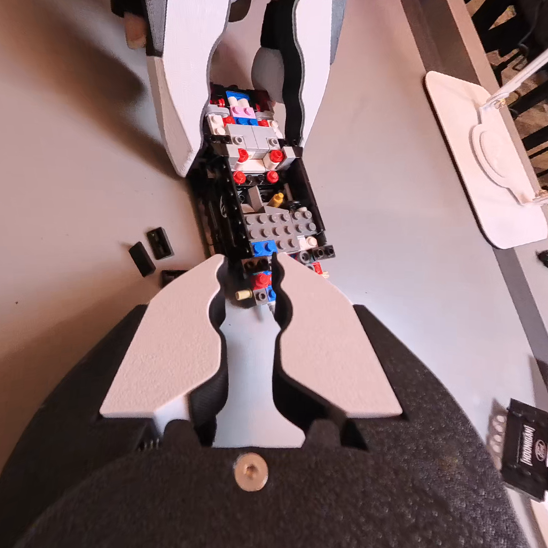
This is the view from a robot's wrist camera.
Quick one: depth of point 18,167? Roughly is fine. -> I'd say 0.12 m.
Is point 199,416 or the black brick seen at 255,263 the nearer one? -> Closer: point 199,416
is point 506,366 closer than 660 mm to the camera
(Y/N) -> Y
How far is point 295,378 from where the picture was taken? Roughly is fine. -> It's roughly 0.07 m from the lens.
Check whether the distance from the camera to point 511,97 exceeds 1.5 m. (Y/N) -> Y
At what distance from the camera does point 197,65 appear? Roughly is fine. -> Point 197,65 sits about 0.12 m away.
